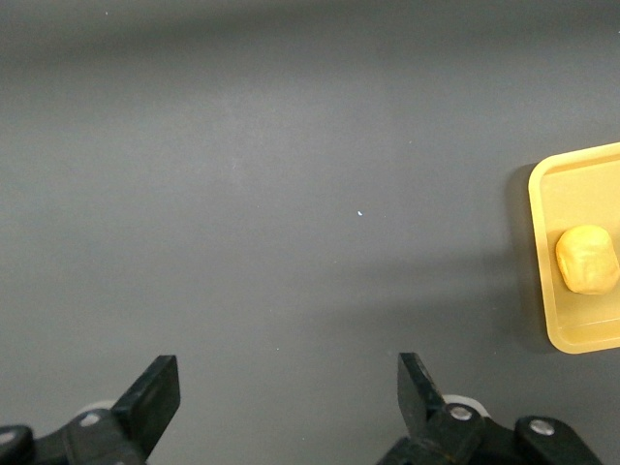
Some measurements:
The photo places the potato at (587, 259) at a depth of 0.45 m.
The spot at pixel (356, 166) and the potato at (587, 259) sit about 0.31 m from each other.
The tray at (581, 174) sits 0.48 m from the camera.
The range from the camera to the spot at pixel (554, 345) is 0.49 m.
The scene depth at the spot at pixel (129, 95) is 0.50 m.
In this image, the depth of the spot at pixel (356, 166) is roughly 0.50 m.
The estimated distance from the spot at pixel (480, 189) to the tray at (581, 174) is 0.13 m.
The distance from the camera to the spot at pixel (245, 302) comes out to 0.52 m.
